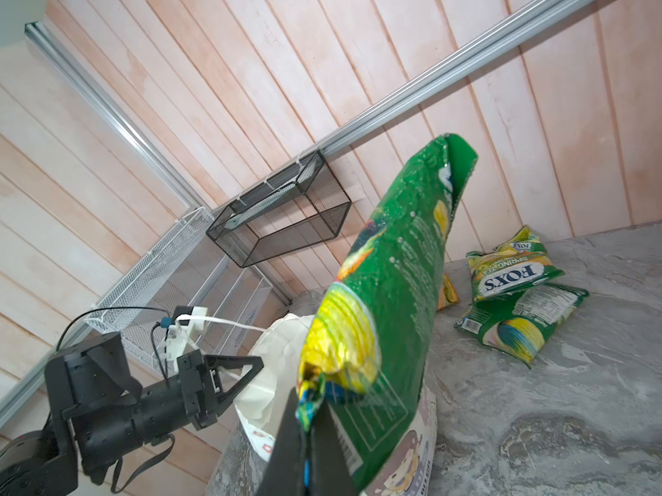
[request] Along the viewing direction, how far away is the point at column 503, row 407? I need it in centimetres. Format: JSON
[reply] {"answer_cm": 43.2}
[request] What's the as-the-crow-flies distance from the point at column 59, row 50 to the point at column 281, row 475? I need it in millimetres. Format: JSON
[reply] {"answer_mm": 972}
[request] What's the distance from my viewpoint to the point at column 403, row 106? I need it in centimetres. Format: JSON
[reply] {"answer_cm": 44.8}
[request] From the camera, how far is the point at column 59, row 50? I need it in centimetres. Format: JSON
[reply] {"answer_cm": 59.7}
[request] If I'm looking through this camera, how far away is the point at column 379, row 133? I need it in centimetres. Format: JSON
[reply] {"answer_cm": 54.1}
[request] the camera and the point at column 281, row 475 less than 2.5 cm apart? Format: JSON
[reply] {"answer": false}
